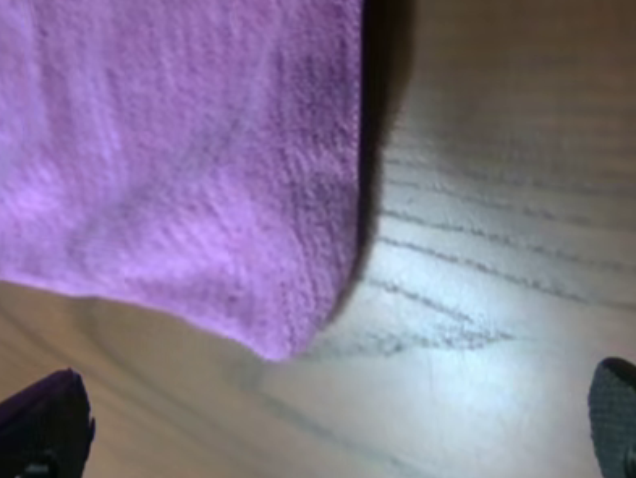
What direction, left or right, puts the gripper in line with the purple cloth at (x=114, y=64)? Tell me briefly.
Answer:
Confirmed: left.
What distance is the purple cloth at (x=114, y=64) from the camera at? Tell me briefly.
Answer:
Around 19.0 cm.
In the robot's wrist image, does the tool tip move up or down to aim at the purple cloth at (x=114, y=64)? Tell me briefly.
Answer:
Up, in the image.
